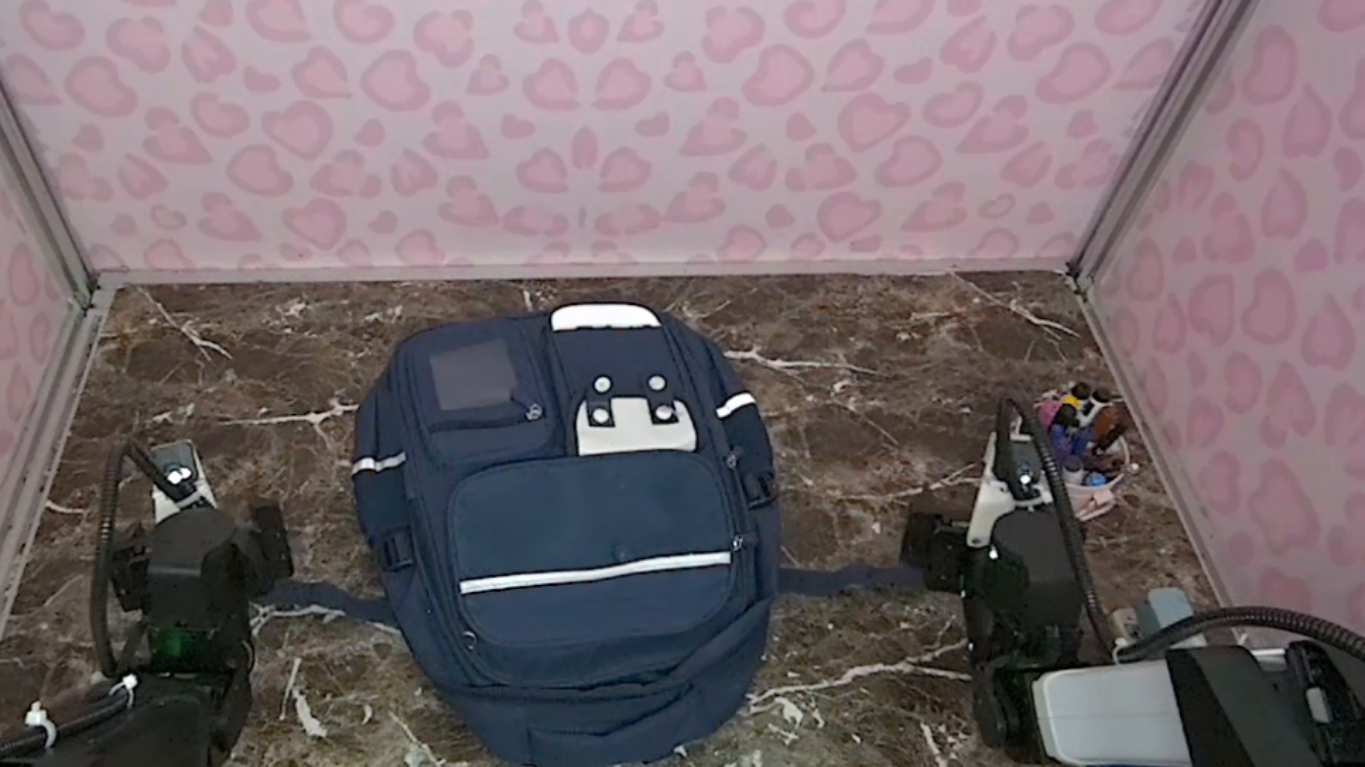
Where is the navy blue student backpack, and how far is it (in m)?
(571, 510), 0.909 m
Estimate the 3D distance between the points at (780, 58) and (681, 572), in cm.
53.0
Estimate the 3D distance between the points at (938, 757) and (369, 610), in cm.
50.2
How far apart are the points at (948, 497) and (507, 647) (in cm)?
47.5
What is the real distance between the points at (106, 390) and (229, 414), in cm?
14.3
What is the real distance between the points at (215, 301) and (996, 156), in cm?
88.6
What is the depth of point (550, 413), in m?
0.970
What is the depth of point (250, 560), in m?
0.724
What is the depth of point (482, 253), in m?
1.249
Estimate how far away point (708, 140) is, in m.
1.138
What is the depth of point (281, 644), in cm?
94.5
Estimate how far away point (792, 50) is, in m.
1.055
